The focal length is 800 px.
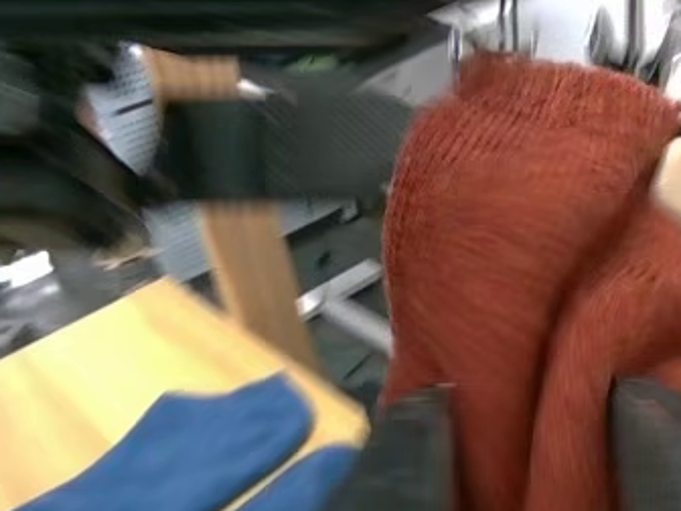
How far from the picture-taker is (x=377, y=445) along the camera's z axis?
8.4 centimetres

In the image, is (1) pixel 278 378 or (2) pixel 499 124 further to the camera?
(1) pixel 278 378

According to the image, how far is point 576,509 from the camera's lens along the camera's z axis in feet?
0.287

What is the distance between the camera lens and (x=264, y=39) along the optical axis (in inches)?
4.00

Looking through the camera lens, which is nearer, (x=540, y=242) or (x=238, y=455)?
(x=540, y=242)

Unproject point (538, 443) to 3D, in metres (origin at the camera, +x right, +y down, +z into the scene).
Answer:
(0.024, 0.023, 0.092)

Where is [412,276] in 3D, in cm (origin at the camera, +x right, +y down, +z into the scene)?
(1.0, 0.3, 10.4)

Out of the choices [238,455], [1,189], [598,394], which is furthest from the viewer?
[238,455]

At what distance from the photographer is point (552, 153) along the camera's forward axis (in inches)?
4.11

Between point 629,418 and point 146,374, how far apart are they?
477 millimetres

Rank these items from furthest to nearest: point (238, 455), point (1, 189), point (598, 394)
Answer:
1. point (238, 455)
2. point (1, 189)
3. point (598, 394)

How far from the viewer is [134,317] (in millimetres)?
599

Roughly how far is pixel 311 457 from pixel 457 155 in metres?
0.344

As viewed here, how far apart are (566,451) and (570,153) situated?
4.1 centimetres

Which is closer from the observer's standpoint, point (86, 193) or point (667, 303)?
point (667, 303)

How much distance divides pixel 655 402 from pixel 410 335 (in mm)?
34

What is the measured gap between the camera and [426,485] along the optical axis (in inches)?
2.95

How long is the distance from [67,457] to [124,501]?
0.070 metres

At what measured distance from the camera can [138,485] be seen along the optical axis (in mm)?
430

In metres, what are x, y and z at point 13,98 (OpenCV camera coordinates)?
(-0.046, -0.022, 0.123)

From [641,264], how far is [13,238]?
107mm

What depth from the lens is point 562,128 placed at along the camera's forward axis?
10.7 cm

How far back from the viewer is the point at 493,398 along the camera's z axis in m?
0.096
